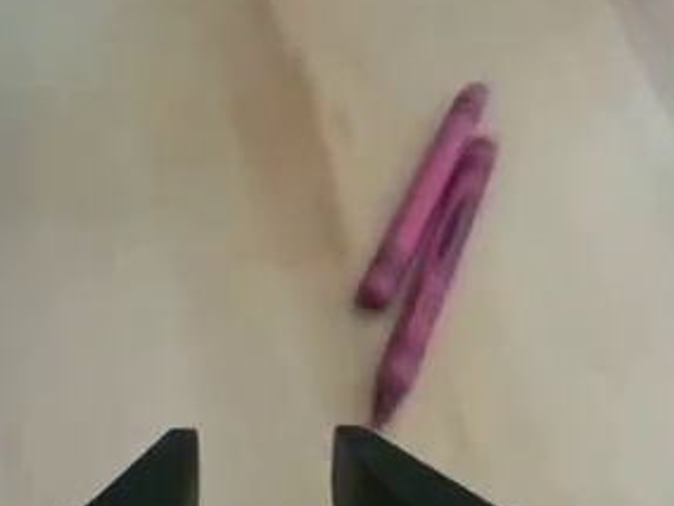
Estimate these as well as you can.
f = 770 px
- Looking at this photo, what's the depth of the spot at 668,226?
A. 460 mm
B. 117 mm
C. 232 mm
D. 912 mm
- C. 232 mm
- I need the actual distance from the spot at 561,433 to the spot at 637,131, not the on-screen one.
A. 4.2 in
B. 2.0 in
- A. 4.2 in
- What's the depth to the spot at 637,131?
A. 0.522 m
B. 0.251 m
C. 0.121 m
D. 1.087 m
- B. 0.251 m
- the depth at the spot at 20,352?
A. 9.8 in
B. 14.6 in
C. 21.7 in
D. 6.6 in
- D. 6.6 in
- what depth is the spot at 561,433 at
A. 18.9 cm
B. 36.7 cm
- A. 18.9 cm
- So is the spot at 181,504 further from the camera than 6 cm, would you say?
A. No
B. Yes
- B. Yes
